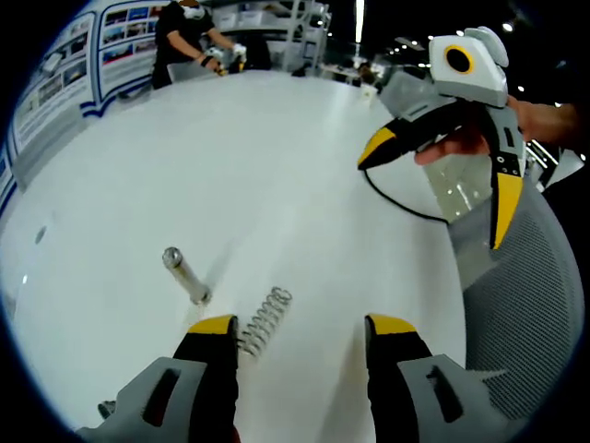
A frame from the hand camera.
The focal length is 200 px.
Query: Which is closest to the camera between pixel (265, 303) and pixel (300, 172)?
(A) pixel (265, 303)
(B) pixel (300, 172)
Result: A
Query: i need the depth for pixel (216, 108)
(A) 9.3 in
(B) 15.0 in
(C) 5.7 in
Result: B
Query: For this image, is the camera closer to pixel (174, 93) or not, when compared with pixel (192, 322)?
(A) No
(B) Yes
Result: A
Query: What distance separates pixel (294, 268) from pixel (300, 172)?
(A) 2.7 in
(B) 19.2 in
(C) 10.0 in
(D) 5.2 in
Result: D
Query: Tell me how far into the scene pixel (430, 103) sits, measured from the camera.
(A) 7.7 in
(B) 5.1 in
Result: B
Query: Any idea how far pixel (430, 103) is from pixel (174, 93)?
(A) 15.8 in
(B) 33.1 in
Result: B
